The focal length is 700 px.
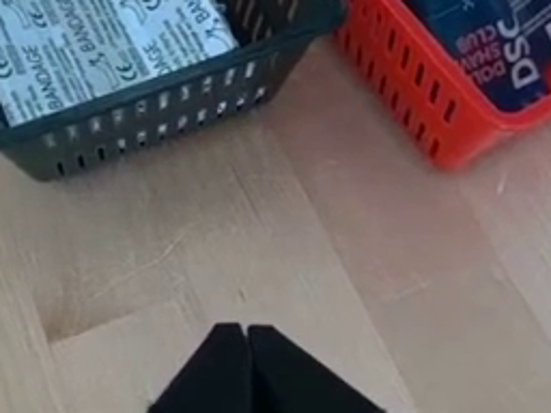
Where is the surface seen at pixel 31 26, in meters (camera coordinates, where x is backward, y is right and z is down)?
(-0.248, -0.089, -0.066)

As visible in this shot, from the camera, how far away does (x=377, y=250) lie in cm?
22.8

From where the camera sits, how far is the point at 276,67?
210mm

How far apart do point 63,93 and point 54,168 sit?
0.035m

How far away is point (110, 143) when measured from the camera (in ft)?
0.699

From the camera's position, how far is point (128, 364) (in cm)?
20.4

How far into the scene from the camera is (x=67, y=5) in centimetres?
25.3

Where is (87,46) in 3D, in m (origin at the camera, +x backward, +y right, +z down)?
(-0.245, -0.067, -0.057)

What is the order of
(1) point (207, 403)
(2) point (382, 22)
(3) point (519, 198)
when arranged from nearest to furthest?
(1) point (207, 403)
(2) point (382, 22)
(3) point (519, 198)

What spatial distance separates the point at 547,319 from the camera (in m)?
0.224

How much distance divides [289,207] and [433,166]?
51mm

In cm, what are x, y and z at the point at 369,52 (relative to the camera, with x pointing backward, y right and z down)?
(-23.3, 2.9, -4.9)

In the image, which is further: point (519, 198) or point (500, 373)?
point (519, 198)

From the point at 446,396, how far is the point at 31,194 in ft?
0.475

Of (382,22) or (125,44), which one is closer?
(382,22)

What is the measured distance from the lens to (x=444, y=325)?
219mm

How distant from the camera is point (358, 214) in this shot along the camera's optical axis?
23.3cm

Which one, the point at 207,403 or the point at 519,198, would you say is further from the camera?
the point at 519,198

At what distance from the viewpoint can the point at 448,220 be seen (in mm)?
235

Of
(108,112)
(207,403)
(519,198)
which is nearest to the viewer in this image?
(207,403)

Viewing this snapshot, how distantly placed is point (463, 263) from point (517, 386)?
1.57 inches

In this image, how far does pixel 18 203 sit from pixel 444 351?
0.143 m

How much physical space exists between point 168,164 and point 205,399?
164mm
